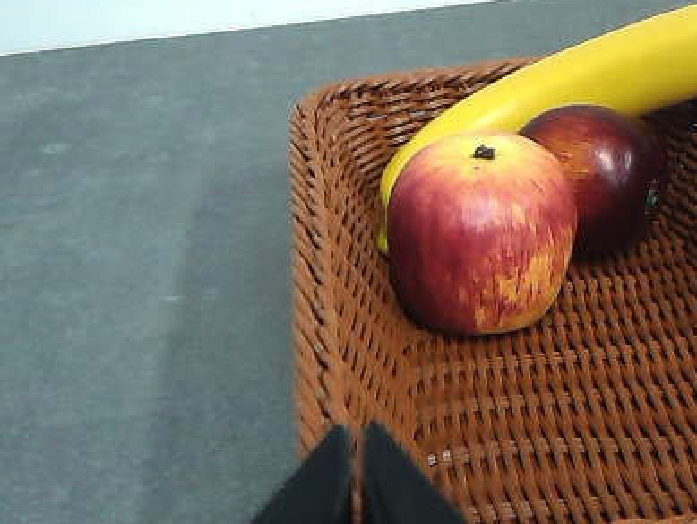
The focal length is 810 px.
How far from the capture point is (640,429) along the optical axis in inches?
10.53

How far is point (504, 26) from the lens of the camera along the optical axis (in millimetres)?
646

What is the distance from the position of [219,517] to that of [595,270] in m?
0.182

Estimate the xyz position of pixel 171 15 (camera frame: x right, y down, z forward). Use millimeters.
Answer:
(-147, -205, 676)

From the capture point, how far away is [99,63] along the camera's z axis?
65.2 cm

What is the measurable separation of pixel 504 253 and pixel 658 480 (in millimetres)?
85

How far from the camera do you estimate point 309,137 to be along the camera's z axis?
1.136 ft

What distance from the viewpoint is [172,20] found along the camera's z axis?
26.75 inches

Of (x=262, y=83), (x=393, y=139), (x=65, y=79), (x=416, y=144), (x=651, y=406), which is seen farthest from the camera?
(x=65, y=79)

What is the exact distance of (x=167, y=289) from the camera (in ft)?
1.229

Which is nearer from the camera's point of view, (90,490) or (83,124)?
(90,490)

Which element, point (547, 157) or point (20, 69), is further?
point (20, 69)

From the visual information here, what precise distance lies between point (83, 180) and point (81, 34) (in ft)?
0.841

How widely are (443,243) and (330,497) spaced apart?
0.188m

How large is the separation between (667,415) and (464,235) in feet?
0.295

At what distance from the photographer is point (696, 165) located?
0.351m

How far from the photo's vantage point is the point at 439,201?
279 millimetres

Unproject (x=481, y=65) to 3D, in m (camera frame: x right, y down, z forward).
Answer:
(0.067, -0.099, 0.407)

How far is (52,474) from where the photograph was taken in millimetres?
286

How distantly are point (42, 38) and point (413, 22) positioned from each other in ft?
1.006

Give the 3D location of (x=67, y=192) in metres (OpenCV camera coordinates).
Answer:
(-0.159, -0.039, 0.463)

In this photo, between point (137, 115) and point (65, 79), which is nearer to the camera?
point (137, 115)

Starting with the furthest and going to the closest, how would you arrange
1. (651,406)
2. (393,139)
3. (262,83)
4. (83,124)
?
1. (262,83)
2. (83,124)
3. (393,139)
4. (651,406)
